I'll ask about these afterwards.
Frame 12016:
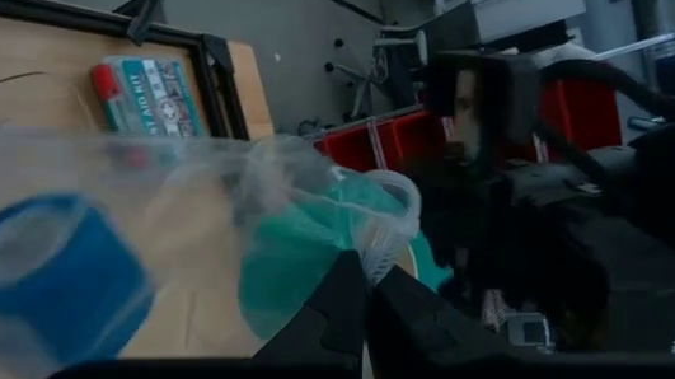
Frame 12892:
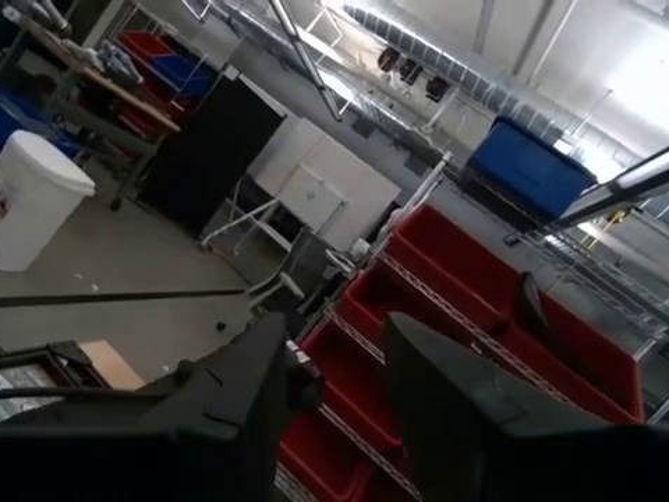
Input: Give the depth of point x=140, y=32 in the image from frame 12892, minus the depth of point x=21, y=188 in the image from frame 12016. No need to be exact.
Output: 191 inches
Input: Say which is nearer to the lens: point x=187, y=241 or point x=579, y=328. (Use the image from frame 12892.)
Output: point x=579, y=328
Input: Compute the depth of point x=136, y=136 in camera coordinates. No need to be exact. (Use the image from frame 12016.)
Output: approx. 19 inches
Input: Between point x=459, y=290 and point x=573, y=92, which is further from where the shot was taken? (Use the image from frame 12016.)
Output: point x=573, y=92
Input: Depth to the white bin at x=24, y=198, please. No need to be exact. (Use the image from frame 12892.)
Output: approx. 81 inches
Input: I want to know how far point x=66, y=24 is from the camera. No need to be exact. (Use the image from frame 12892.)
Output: approx. 134 inches
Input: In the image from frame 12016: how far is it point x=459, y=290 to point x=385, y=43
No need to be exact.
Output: approx. 120 inches
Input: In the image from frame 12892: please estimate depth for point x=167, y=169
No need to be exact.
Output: approx. 191 inches
